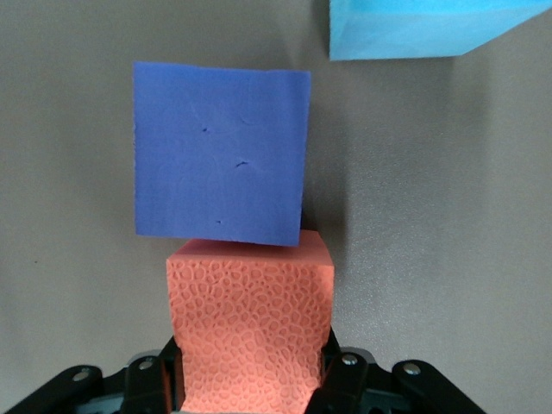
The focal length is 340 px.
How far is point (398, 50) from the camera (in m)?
0.15
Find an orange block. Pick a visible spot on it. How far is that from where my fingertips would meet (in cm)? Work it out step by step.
Where the fingertips would meet: at (256, 329), depth ≈ 16.4 cm
Orange block: at (250, 319), depth ≈ 12.0 cm
Ahead = object depth − fingertip depth = 12.0 − 16.4 = -4.4 cm
Right of the fingertips ≈ 0.1 cm
Down from the fingertips ≈ -2.0 cm
Straight-line distance = √(ahead² + right² + down²) = √((-4.4)² + 0.1² + (-2.0)²) = 4.8 cm
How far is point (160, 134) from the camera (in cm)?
11.3
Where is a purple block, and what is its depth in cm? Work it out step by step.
Location: (220, 155)
Edge pixels: (134, 149), (305, 159)
Span in pixels = √((305 − 134)² + (159 − 149)²) = 171 px
Physical span ≈ 5.9 cm
Depth = focal length × physical span / span in pixels = 340 × 5.9 / 171 = 11.7 cm
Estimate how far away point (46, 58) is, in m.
0.17
